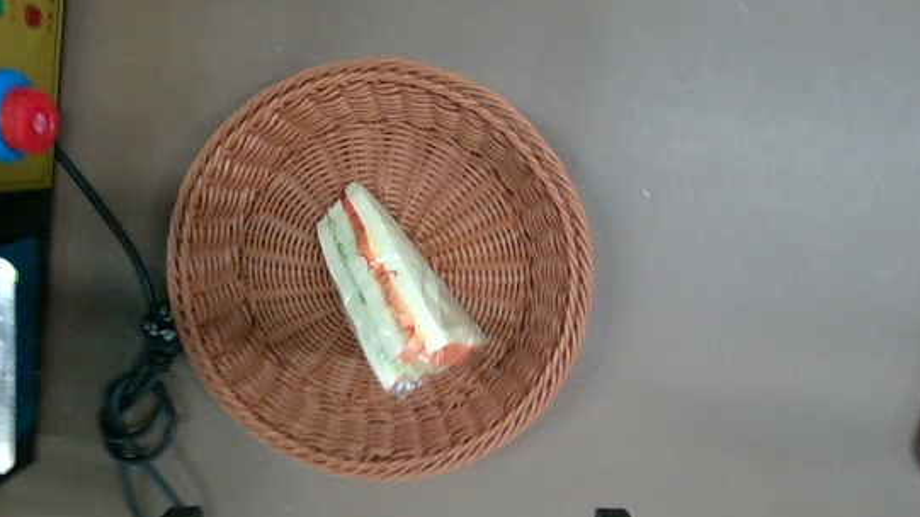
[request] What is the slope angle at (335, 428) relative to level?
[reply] ~57 degrees
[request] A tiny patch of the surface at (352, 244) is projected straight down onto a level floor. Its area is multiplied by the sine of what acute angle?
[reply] ~43 degrees
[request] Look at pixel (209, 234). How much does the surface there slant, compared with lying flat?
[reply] ~60 degrees
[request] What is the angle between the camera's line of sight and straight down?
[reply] ~9 degrees
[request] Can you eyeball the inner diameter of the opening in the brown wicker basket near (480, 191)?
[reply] ~27.2 centimeters
